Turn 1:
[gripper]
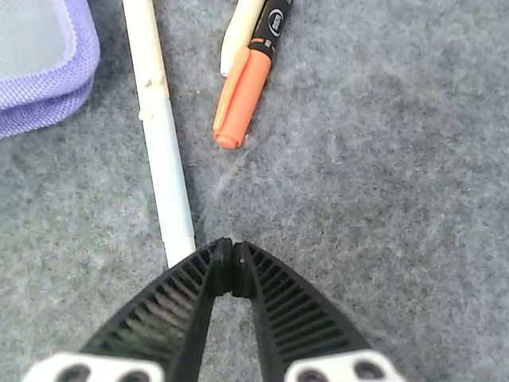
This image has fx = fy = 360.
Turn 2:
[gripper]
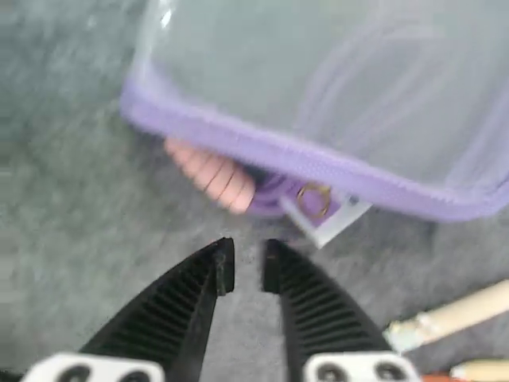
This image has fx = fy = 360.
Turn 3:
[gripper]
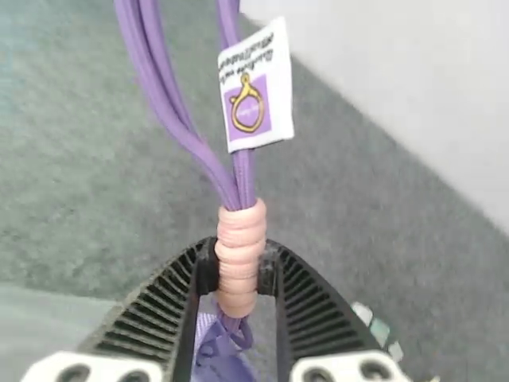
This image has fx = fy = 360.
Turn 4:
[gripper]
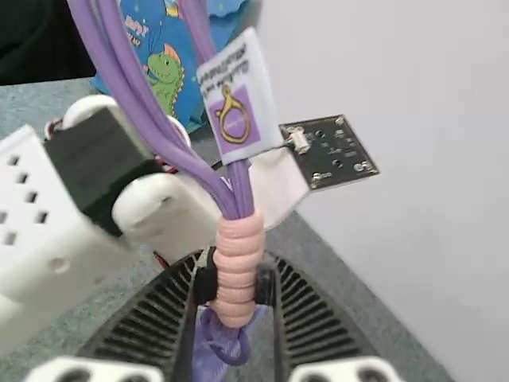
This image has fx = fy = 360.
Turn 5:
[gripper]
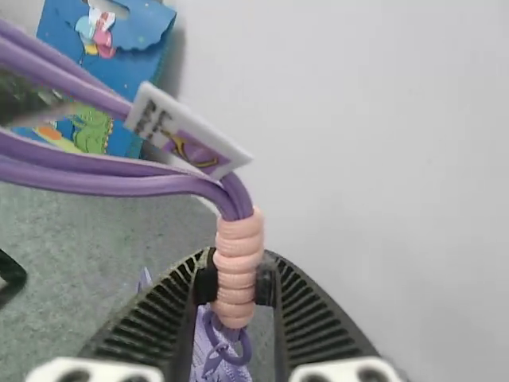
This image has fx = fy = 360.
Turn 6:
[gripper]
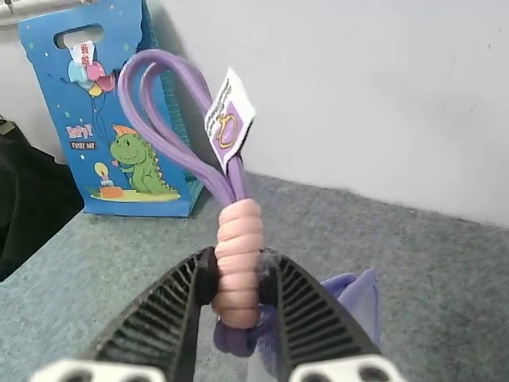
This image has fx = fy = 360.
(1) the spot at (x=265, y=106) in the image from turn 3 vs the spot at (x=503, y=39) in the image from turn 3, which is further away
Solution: the spot at (x=503, y=39) in the image from turn 3
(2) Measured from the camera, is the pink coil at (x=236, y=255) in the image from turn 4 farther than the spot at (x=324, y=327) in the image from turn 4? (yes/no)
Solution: yes
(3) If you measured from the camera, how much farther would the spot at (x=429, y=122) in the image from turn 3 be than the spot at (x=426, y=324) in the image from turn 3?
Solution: 69 mm
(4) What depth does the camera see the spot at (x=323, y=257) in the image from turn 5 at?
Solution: 479 mm
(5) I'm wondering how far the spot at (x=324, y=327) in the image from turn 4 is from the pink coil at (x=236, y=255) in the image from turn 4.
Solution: 39 mm
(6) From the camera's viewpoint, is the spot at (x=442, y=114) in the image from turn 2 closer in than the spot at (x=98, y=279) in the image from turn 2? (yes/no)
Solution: yes
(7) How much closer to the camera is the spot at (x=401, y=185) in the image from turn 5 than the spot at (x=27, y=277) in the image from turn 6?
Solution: 69 mm
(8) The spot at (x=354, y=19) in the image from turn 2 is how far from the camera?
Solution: 131 mm
